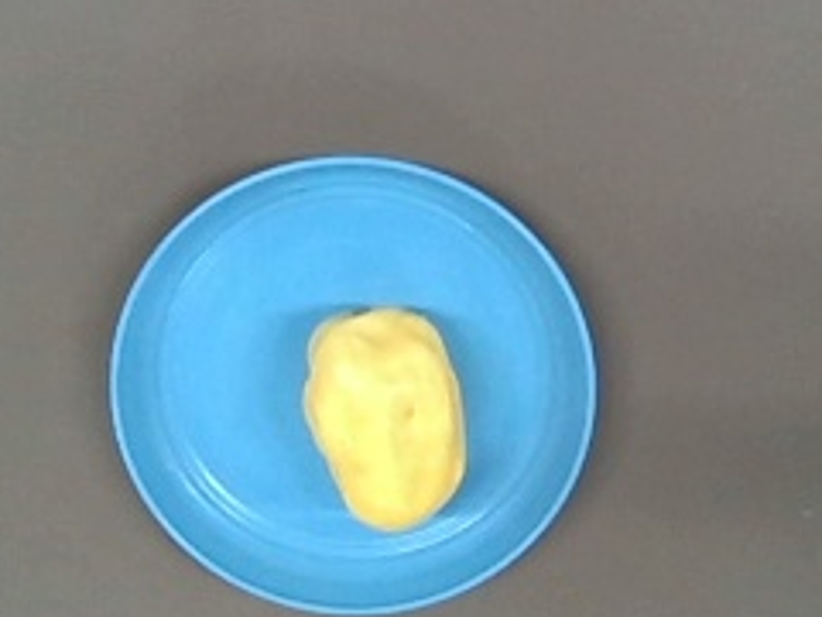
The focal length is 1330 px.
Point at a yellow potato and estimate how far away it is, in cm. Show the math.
Position in the image: (388, 423)
Edge pixels: (353, 312), (424, 524)
Size in the image = √((424 - 353)² + (524 - 312)²) = 224 px
Real size ≈ 8.9 cm
Depth = focal length · real size / size in the image = 1330 · 8.9 / 224 = 52.8 cm
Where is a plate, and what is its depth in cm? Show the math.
Position in the image: (303, 241)
Edge pixels: (111, 385), (594, 385)
Size in the image = 594 - 111 = 483 px
Real size ≈ 20.0 cm
Depth = focal length · real size / size in the image = 1330 · 20.0 / 483 = 55.1 cm
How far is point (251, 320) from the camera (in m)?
0.552
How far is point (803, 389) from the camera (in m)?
0.561
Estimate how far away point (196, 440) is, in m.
0.565
